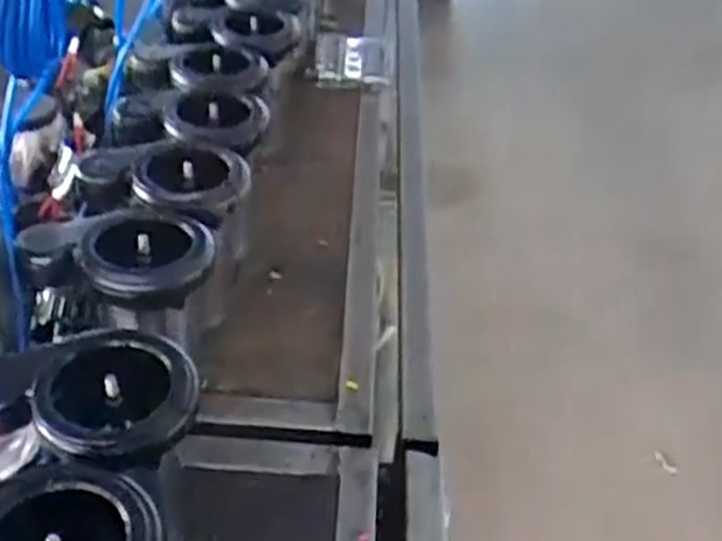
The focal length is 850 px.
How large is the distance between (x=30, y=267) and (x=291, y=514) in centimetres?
31.5

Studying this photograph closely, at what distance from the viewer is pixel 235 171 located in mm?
861

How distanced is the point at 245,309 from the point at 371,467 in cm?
31.2

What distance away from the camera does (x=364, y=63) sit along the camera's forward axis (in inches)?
57.06

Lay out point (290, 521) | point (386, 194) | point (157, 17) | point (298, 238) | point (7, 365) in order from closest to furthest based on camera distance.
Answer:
1. point (7, 365)
2. point (290, 521)
3. point (298, 238)
4. point (157, 17)
5. point (386, 194)

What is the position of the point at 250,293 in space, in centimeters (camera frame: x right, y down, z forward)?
(-13.0, 2.7, 99.6)

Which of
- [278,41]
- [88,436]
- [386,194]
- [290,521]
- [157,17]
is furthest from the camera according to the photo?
[386,194]

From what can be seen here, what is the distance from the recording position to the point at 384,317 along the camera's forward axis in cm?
201.1

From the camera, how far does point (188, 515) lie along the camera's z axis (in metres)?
0.73

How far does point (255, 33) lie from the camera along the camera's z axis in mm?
1092

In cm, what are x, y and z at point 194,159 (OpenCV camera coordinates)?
(-16.4, -11.0, 83.4)

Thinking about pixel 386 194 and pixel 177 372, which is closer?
pixel 177 372

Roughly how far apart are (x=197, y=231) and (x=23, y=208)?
0.34 m

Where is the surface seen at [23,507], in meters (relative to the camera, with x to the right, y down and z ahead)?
(-0.213, 0.150, 0.528)

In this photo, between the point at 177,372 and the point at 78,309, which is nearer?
the point at 177,372

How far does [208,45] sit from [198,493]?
2.021 feet

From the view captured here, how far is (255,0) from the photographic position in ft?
4.02

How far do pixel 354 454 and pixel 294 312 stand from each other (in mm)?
280

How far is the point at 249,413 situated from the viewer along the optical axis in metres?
0.84

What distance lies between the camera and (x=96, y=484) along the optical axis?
1.757 feet

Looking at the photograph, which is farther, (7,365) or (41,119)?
(41,119)

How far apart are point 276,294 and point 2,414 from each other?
0.44m

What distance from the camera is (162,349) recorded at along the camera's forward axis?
0.64 meters
